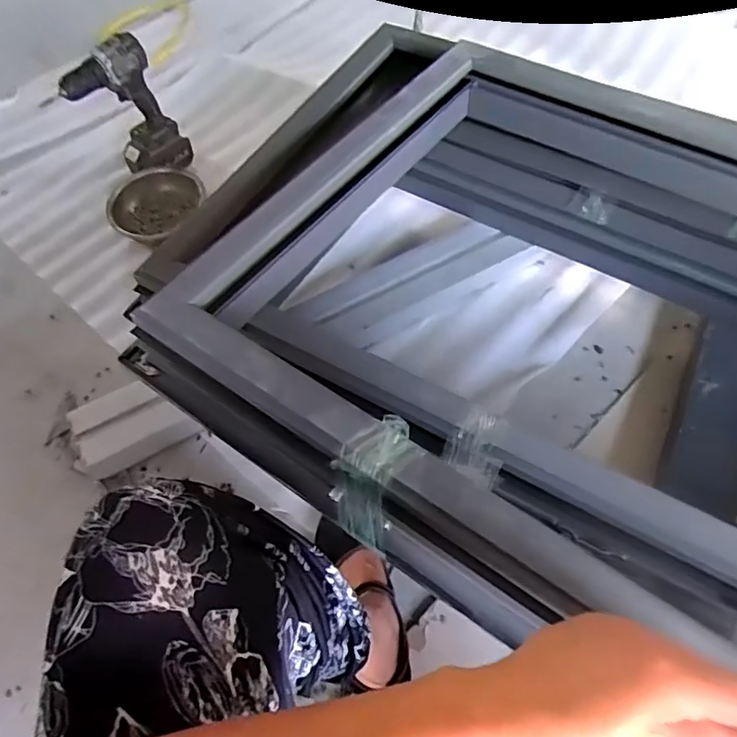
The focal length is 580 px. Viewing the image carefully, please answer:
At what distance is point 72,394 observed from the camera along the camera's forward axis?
93.0 centimetres

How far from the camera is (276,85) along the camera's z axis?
4.180 feet

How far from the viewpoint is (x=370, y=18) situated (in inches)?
50.75

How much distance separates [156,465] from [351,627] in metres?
0.479

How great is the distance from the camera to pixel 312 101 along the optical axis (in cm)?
74.4

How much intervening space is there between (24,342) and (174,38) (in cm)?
76.9

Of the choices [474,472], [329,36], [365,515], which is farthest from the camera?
[329,36]

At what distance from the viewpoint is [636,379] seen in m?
0.914

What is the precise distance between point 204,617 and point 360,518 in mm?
138

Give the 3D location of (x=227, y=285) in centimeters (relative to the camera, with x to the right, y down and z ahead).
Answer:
(-12.6, -7.4, 52.0)

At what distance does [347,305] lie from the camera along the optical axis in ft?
3.070

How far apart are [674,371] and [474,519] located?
0.695 m

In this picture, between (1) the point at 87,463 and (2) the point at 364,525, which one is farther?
(1) the point at 87,463

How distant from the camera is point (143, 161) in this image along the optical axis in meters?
1.129

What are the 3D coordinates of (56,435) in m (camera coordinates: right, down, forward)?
(-0.471, 0.101, 0.880)

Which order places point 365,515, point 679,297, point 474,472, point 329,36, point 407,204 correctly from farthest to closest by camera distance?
point 329,36 > point 407,204 > point 679,297 > point 474,472 > point 365,515

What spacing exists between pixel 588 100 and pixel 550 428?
45.9 centimetres

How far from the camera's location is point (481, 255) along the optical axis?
38.73 inches

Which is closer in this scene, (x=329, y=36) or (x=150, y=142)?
(x=150, y=142)

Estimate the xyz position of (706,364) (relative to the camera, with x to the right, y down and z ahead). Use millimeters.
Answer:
(494, -6, 850)

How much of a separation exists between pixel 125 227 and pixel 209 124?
0.301 metres

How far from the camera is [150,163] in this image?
1120mm

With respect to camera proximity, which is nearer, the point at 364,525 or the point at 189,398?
the point at 364,525
